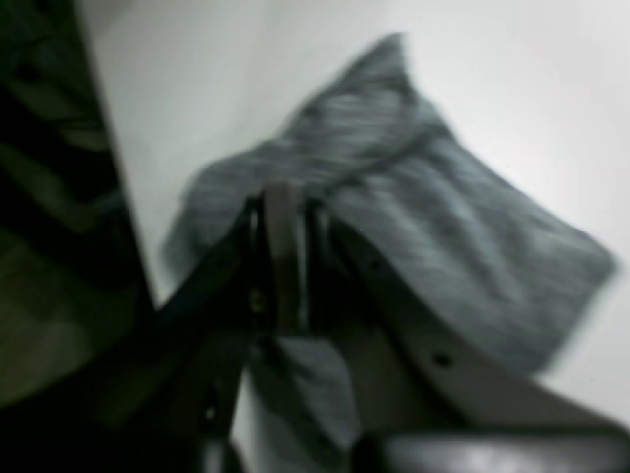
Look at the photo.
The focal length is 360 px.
- Which one is farther, camera-wise: the spot at pixel x=597, y=87 or the spot at pixel x=243, y=163?
1) the spot at pixel x=243, y=163
2) the spot at pixel x=597, y=87
- 2) the spot at pixel x=597, y=87
- Of the spot at pixel x=77, y=345 and the spot at pixel x=308, y=138, which is a longer way from the camera?
1) the spot at pixel x=77, y=345
2) the spot at pixel x=308, y=138
- 1) the spot at pixel x=77, y=345
- How far is the spot at pixel x=308, y=138 from the spot at pixel x=243, y=163?
1) 38 millimeters
2) 60 millimeters
- 1) 38 millimeters
- The spot at pixel x=174, y=205 or the spot at pixel x=209, y=297, which one's closer?
1) the spot at pixel x=209, y=297
2) the spot at pixel x=174, y=205
- 1) the spot at pixel x=209, y=297
- Estimate how far from the lens the spot at pixel x=625, y=214 is.
1) 340 millimeters
2) 845 millimeters
3) 536 millimeters
4) 215 millimeters
- 4) 215 millimeters
